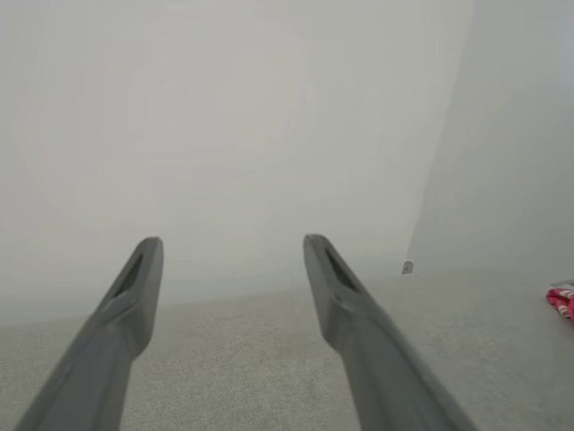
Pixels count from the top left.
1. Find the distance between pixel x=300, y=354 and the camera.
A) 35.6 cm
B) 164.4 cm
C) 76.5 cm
A)
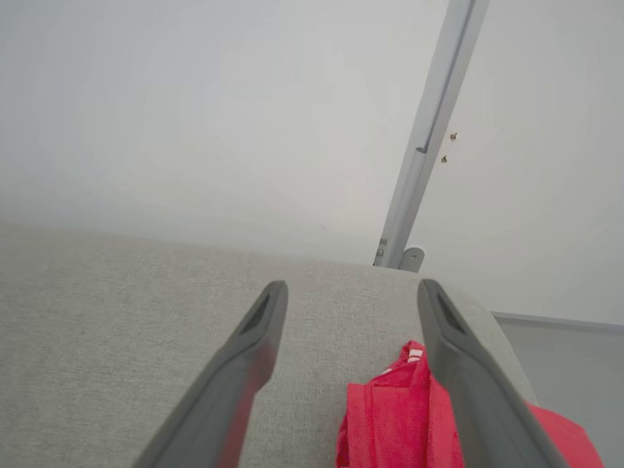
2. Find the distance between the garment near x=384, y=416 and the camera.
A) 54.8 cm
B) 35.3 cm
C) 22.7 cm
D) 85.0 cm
C)
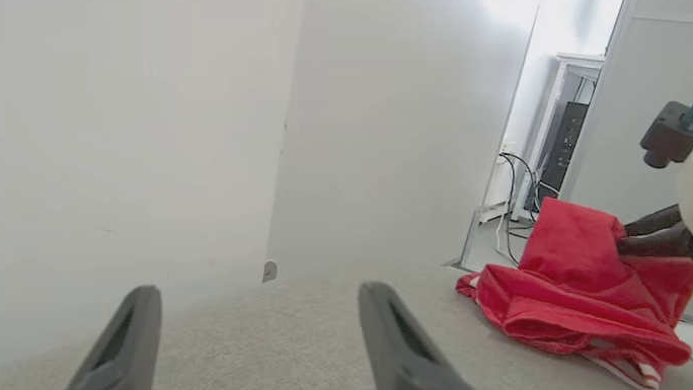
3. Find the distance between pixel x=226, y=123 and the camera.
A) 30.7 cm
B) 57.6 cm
B)
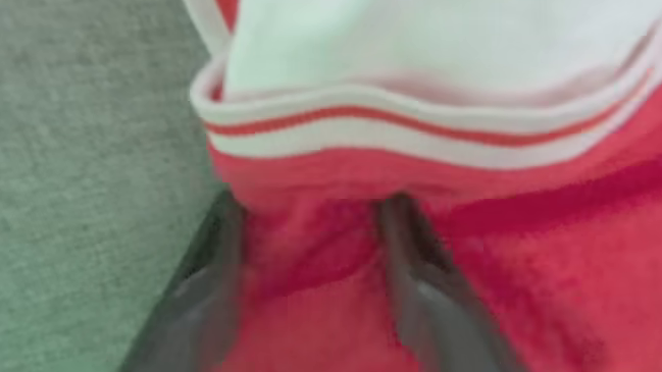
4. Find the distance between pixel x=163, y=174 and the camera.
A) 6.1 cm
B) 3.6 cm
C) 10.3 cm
C)
